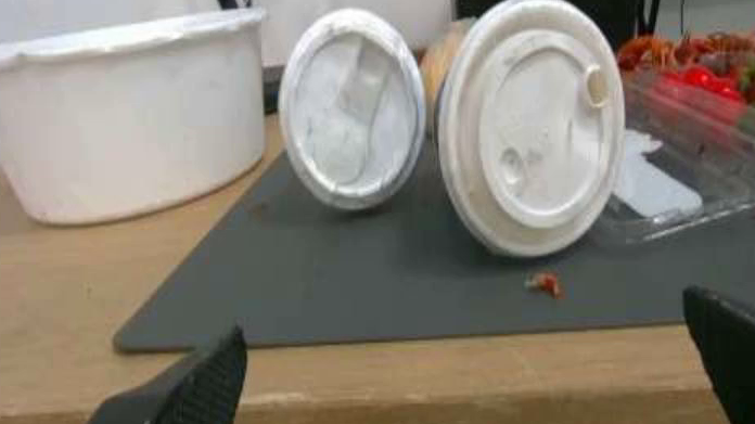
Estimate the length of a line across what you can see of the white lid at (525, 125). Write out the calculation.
True size ≈ 8.7 cm
Edges: (437, 125), (624, 125)
Size in pixels = 624 − 437 = 187 px
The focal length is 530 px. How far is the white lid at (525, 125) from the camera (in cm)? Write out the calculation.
Depth = focal length × true size / size in pixels = 530 × 8.7 / 187 = 24.7 cm
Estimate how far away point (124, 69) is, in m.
0.332
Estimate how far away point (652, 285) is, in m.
0.220
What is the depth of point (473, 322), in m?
0.218
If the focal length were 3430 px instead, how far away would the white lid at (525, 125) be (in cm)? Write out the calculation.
Depth = focal length × true size / size in pixels = 3430 × 8.7 / 187 = 159.6 cm
